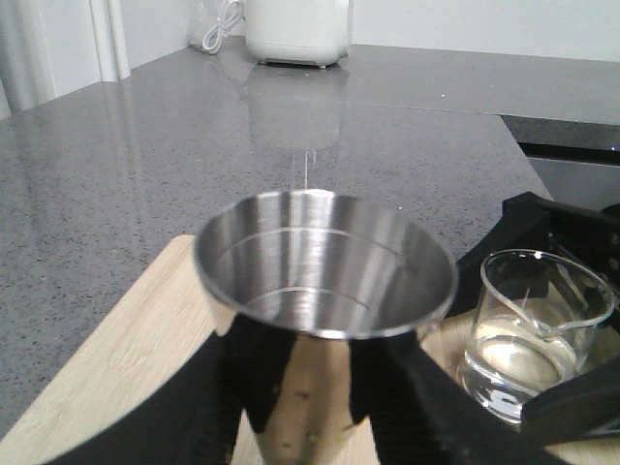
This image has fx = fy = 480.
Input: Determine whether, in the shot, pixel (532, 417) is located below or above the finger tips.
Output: In the shot, pixel (532, 417) is below the finger tips.
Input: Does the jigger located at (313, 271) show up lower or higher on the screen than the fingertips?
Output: The jigger located at (313, 271) is higher in the image.
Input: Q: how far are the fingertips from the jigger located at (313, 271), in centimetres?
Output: Distance from the claw tips to the jigger located at (313, 271) is estimated at 1.9 centimetres.
